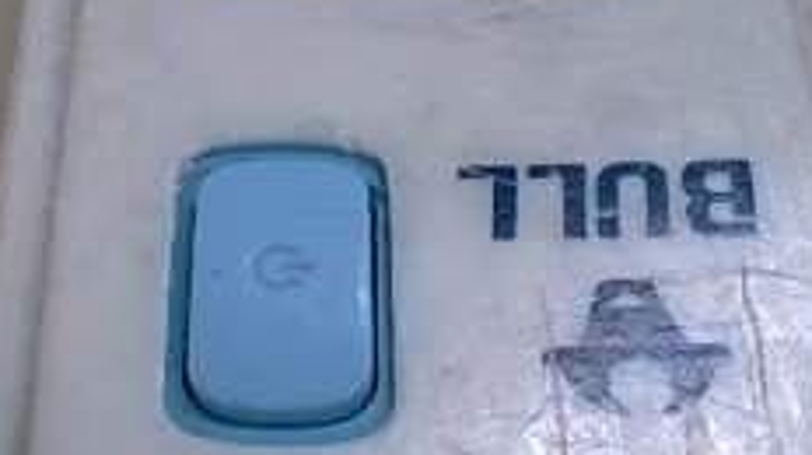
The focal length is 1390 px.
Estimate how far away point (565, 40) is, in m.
0.088
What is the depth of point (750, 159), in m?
0.083
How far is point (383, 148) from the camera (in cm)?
8.4
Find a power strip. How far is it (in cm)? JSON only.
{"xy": [453, 365], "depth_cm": 7.7}
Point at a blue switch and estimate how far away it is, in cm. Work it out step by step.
Pixel: (281, 250)
Endpoints: (187, 294), (379, 294)
Span in pixels = 379 − 187 = 192 px
True span ≈ 1.1 cm
Distance = focal length × true span / span in pixels = 1390 × 1.1 / 192 = 8.0 cm
